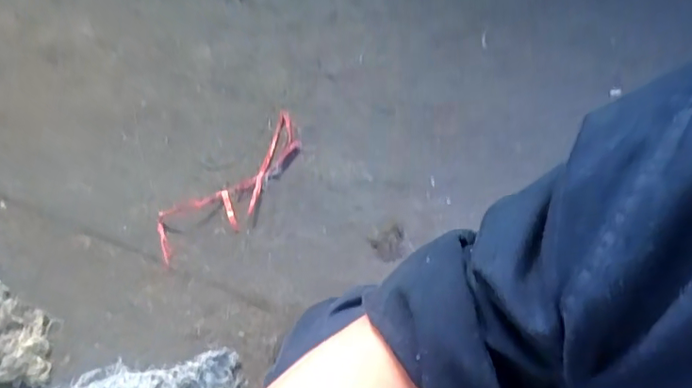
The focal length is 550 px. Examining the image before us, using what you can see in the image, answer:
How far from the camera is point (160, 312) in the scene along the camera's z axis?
2.910ft

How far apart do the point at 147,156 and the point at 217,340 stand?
0.392 m

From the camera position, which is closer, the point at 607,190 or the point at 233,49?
the point at 607,190

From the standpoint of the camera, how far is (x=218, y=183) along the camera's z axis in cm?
101.2

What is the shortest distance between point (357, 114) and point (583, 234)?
84.2 centimetres

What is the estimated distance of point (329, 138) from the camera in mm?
1030

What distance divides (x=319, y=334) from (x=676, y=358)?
0.212m

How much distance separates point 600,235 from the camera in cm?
21.2

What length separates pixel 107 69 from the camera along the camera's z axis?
1.264 m

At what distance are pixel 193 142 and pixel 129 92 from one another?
18.4cm

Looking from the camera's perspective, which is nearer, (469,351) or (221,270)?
(469,351)

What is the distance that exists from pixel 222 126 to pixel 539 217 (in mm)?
896

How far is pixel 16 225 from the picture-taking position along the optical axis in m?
0.998

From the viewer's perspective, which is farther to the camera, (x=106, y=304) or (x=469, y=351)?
(x=106, y=304)

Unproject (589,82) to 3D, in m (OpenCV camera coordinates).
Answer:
(0.411, -0.188, 0.929)

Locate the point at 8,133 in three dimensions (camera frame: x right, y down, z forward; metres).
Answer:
(-0.677, -0.122, 1.105)

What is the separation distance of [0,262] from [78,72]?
488 millimetres

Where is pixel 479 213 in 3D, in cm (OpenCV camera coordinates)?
(24.0, 3.5, 99.0)

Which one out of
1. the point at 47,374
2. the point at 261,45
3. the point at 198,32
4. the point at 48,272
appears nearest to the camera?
the point at 47,374

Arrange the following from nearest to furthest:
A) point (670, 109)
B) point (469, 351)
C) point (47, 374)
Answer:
point (670, 109) < point (469, 351) < point (47, 374)

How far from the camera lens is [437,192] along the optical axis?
0.959 meters

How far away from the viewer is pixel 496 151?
3.287 ft

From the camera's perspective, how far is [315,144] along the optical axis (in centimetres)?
102.2
